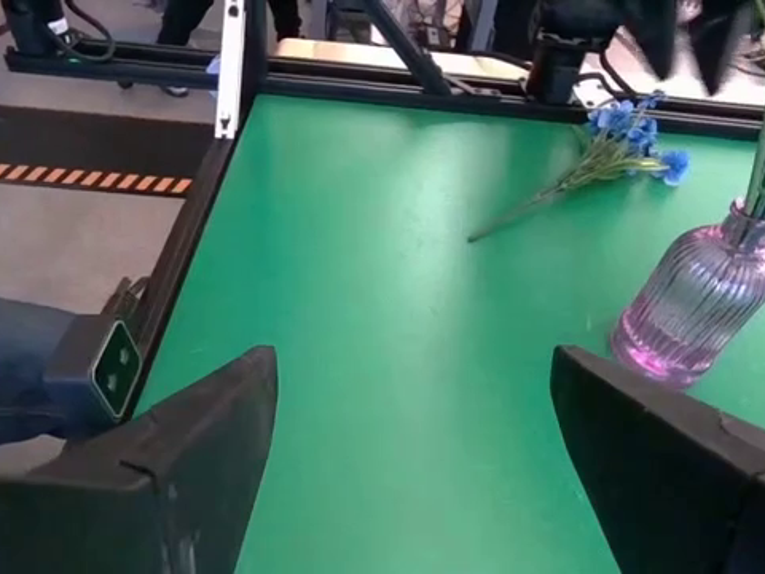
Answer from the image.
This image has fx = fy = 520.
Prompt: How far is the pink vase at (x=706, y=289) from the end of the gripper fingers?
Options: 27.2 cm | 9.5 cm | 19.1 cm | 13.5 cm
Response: 27.2 cm

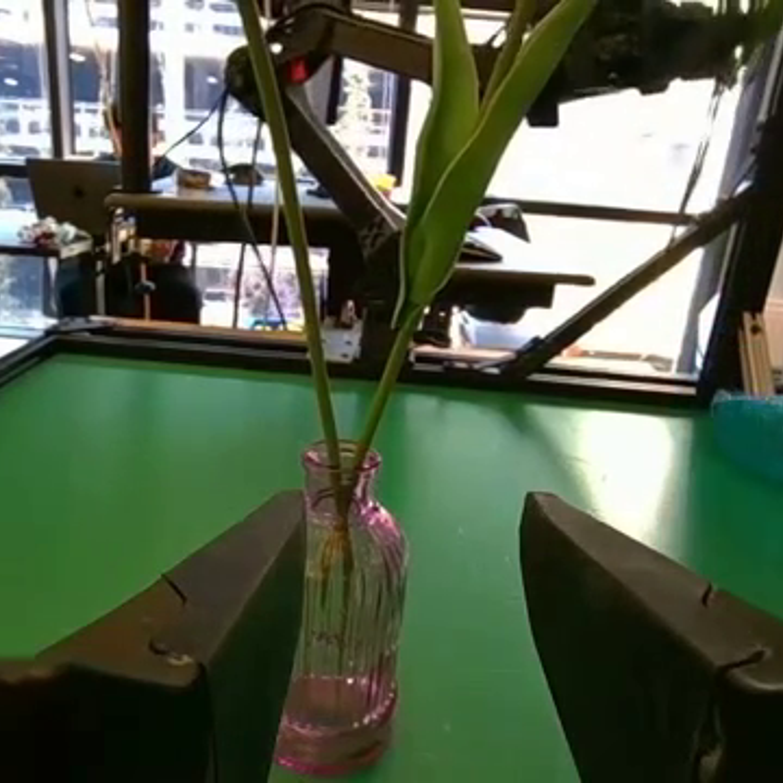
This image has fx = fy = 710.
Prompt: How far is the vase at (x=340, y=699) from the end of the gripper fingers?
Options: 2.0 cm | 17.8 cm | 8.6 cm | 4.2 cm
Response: 17.8 cm

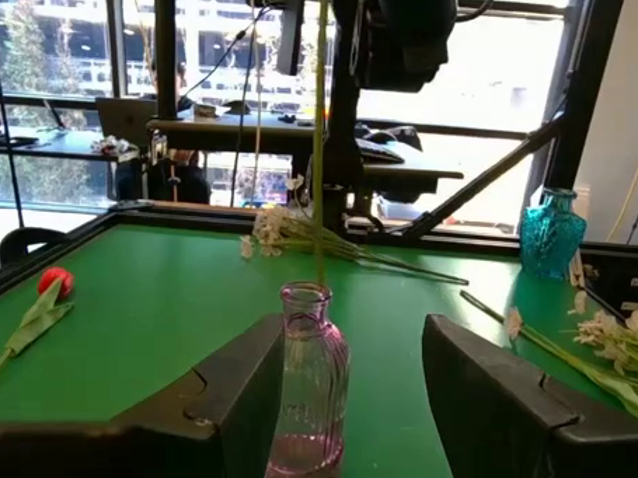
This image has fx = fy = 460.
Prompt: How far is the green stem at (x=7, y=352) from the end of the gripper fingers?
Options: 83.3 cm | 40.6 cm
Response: 40.6 cm

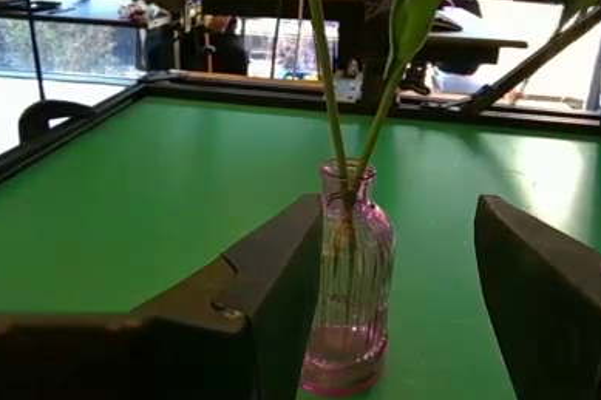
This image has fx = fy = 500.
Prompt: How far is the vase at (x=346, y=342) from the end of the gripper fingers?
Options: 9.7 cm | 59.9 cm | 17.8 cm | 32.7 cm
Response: 17.8 cm

